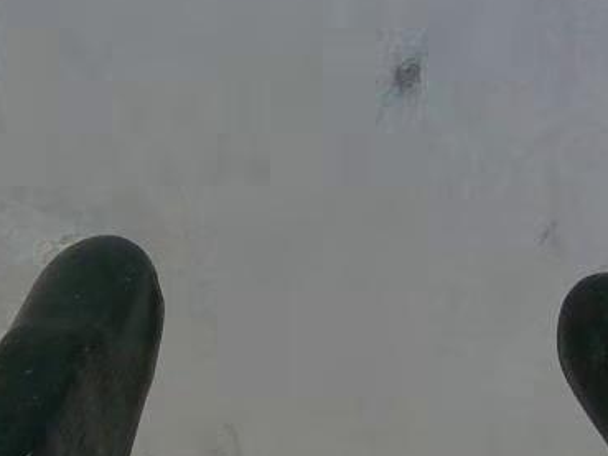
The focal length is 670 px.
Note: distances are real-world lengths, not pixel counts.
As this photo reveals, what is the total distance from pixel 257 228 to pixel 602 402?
0.496 ft

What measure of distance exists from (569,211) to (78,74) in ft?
0.582

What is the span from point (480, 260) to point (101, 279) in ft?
0.617

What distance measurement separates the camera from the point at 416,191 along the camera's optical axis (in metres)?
0.234

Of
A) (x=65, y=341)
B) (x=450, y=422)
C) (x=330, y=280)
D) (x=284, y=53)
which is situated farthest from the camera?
(x=450, y=422)

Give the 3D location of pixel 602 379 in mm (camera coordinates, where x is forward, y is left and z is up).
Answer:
(89, -41, -21)

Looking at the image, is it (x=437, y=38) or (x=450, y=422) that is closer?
(x=437, y=38)

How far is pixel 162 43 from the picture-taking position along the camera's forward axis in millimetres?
196

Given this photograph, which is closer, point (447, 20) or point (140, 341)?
point (140, 341)

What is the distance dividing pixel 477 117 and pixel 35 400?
0.191m

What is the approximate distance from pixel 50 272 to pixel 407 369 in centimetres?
19.7

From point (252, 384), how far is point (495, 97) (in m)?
0.136

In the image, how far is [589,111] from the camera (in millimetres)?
235

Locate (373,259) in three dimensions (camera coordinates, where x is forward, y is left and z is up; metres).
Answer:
(0.241, -0.025, -0.012)

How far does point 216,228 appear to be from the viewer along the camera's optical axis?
0.223 metres

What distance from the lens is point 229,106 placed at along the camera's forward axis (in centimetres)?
20.8

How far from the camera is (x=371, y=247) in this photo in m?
0.239

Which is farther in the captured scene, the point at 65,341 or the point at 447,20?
the point at 447,20

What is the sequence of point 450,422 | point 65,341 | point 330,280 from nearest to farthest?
point 65,341, point 330,280, point 450,422

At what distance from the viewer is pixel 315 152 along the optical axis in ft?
0.722

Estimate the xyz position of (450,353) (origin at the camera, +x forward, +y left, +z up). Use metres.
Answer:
(0.266, -0.059, -0.051)

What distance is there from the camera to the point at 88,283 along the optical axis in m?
0.086

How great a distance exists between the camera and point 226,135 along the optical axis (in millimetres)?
211
